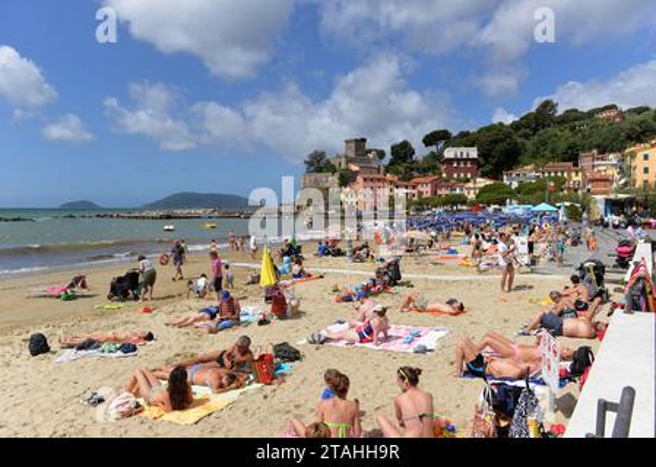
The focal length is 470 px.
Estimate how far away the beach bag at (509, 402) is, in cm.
444.9
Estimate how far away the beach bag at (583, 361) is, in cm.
550.8
